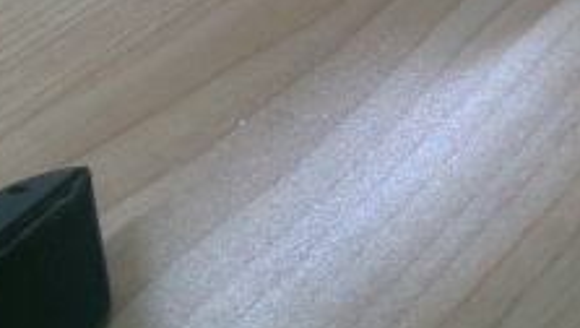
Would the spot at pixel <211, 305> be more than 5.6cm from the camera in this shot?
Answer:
yes
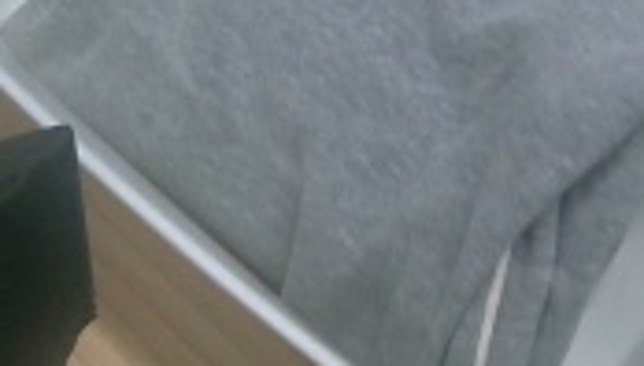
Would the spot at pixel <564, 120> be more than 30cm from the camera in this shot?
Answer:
no
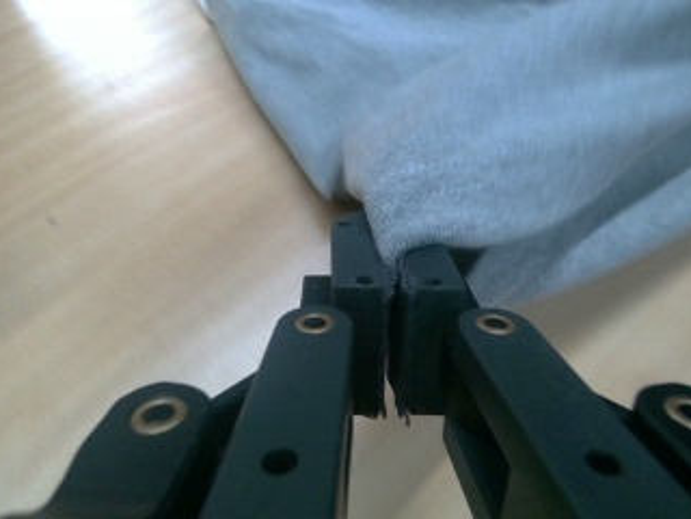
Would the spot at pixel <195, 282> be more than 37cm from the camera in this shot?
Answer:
no
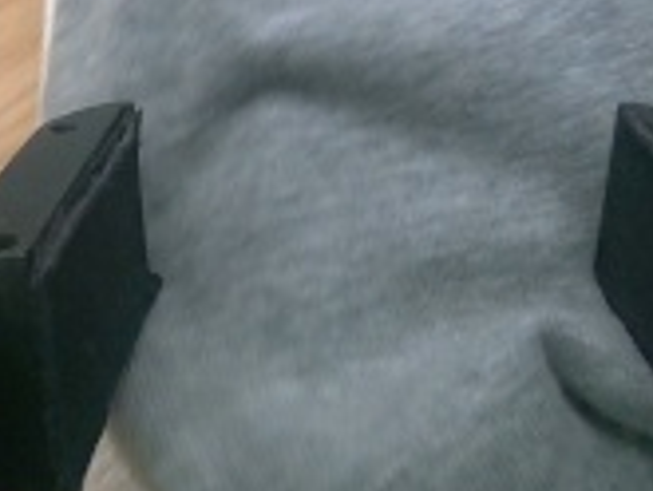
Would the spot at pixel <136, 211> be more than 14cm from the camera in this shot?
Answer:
no
